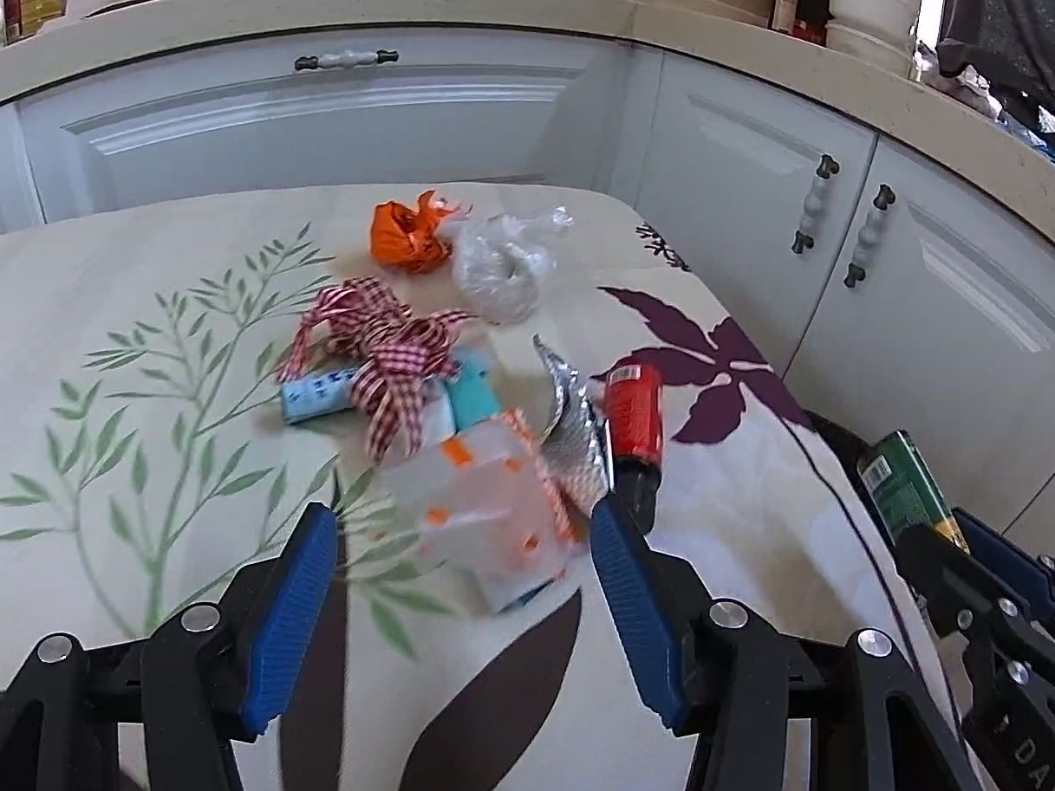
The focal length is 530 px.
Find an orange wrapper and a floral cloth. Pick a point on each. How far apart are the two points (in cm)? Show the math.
Orange wrapper: at (404, 237), depth ≈ 26.4 cm
Floral cloth: at (38, 437), depth ≈ 17.6 cm
Difference in the image plane ≈ 18.3 cm
Depth difference = 26.4 - 17.6 = 8.8 cm
Distance = sqrt(difference in the image plane^2 + depth difference^2) = sqrt(18.3^2 + 8.8^2) = 20.3 cm
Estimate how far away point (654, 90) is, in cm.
63.4
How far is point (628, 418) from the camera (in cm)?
17.8
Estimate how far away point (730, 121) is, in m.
0.540
